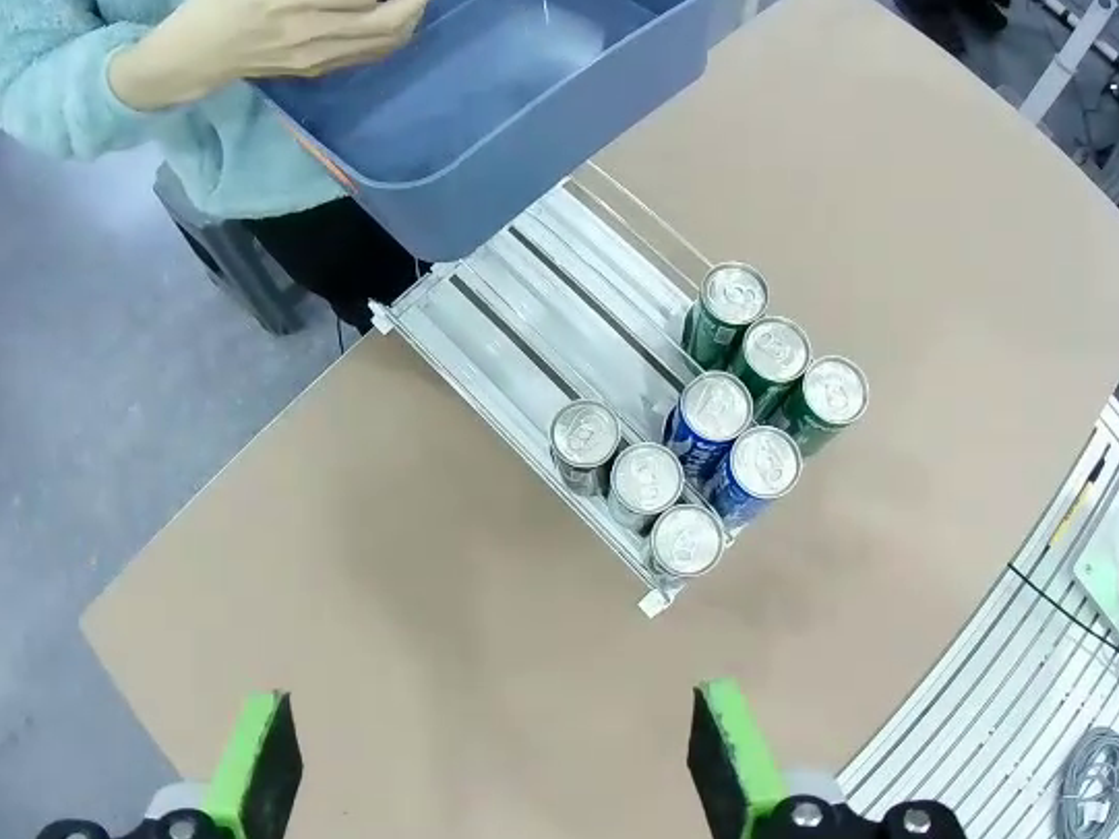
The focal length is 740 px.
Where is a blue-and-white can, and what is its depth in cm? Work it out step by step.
Pixel: (762, 468)
Endpoints: (732, 449), (772, 500)
Size in the image = √((772 − 732)² + (500 − 449)²) = 65 px
Physical size ≈ 4.5 cm
Depth = focal length × physical size / size in the image = 740 × 4.5 / 65 = 51.2 cm
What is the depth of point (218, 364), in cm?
171.7
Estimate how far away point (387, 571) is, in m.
0.657
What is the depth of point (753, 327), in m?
0.519
